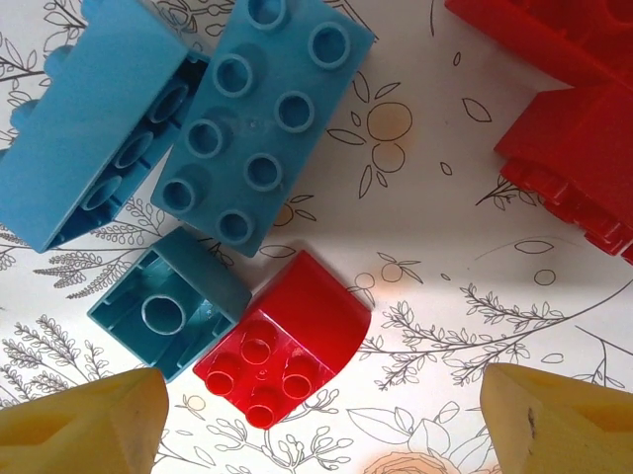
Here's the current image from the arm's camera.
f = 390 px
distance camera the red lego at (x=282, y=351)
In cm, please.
11.3cm

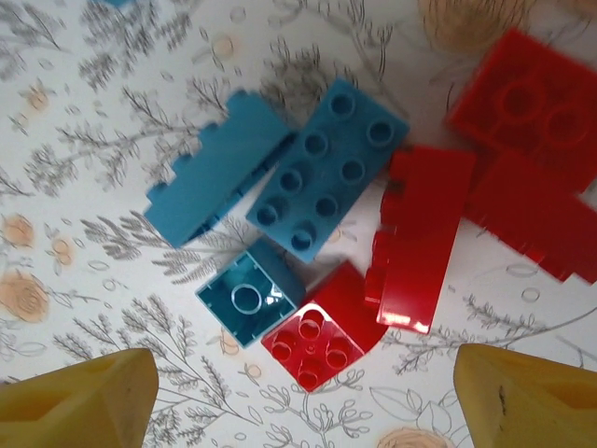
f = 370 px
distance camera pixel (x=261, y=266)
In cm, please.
14.2cm

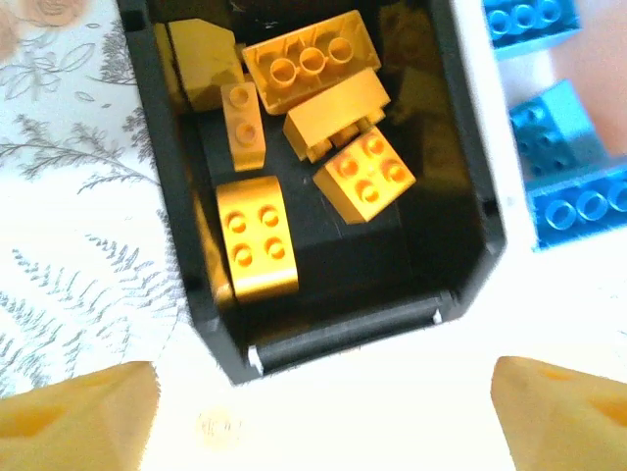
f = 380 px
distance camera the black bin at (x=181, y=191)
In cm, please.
12.9cm

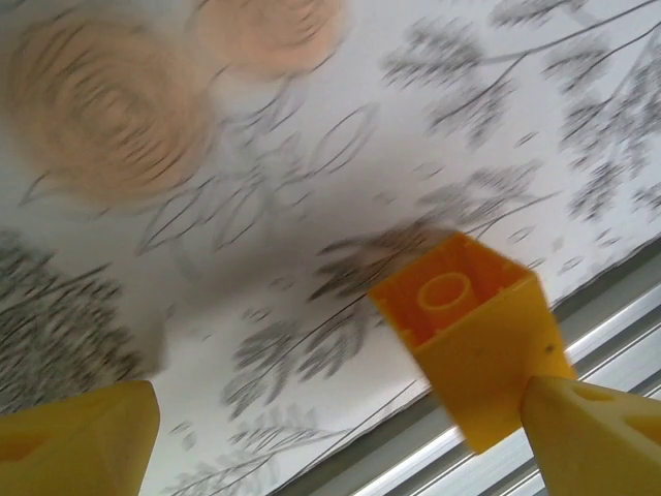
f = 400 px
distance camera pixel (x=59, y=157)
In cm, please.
8.4cm

